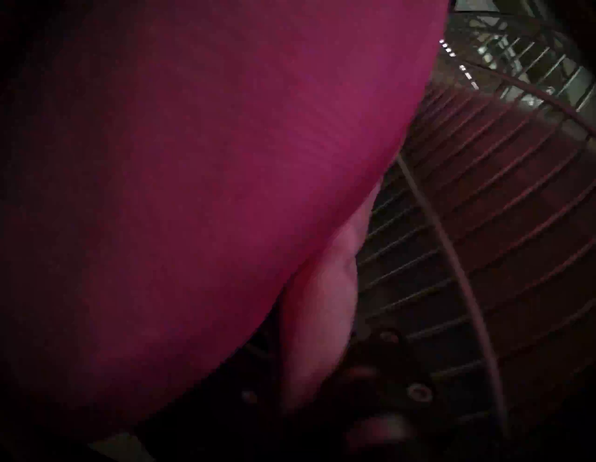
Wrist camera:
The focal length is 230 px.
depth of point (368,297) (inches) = 5.8
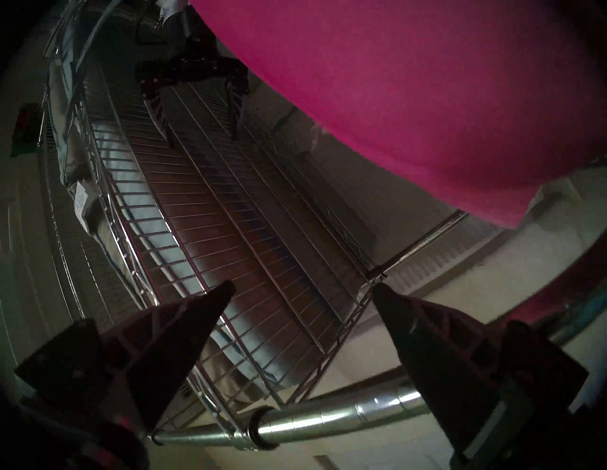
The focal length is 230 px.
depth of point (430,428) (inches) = 23.5
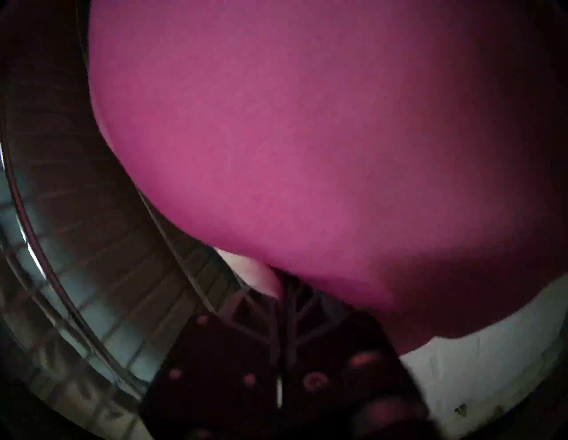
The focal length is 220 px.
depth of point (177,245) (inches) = 7.1
